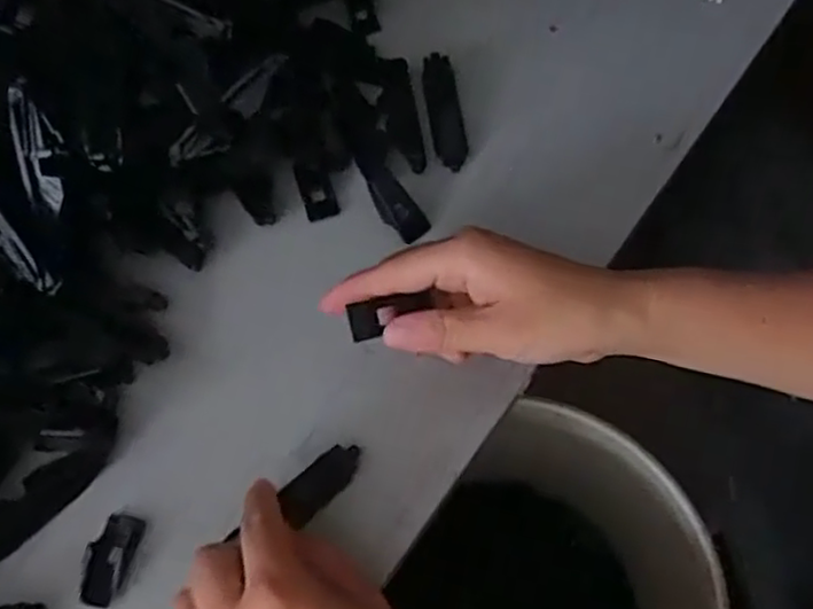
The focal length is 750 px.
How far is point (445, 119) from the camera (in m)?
0.431
